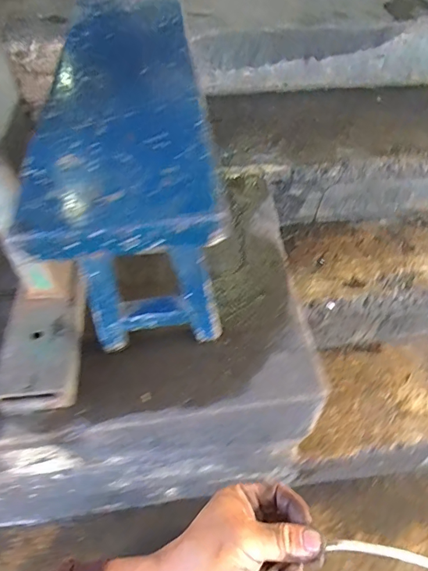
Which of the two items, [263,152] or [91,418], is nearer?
[91,418]

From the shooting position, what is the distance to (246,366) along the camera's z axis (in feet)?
2.656

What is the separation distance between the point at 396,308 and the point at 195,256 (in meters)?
0.789

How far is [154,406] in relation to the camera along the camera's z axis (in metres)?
0.753

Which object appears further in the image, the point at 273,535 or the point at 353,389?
the point at 353,389

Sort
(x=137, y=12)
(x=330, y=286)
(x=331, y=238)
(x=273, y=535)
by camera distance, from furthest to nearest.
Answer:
1. (x=331, y=238)
2. (x=330, y=286)
3. (x=137, y=12)
4. (x=273, y=535)

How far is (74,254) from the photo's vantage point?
0.443 meters

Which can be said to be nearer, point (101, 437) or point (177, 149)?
point (177, 149)

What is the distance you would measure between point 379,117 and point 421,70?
0.914 ft

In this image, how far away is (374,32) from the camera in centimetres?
137.6

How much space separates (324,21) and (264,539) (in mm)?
1519

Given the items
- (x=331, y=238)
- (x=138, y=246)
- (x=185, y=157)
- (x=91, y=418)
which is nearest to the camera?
(x=138, y=246)

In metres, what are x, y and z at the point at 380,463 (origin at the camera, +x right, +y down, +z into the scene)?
(0.463, 0.495, 1.165)

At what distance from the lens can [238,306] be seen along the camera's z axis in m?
0.896

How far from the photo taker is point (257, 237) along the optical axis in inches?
40.66

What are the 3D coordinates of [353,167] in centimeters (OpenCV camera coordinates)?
(40.9, -34.7, 122.3)

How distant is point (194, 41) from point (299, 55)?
1.205ft

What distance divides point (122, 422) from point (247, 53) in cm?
128.0

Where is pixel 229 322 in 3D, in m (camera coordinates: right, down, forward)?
(0.033, 0.078, 0.866)

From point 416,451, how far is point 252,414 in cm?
64.0

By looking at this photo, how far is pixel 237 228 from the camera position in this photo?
3.428ft

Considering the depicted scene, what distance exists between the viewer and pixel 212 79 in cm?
143.4

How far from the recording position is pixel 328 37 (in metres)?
1.387
